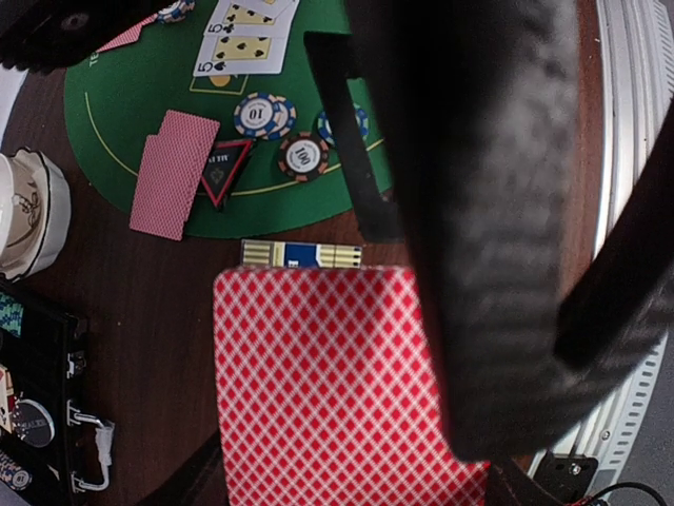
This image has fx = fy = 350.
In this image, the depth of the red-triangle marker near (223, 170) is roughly 10.6 in.
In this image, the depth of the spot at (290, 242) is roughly 10.3 in.
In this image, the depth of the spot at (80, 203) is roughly 11.4 in.
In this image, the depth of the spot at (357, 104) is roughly 10.8 in.
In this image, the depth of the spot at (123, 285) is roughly 11.3 in.
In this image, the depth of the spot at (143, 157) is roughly 11.0 in.
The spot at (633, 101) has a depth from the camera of 10.4 in.
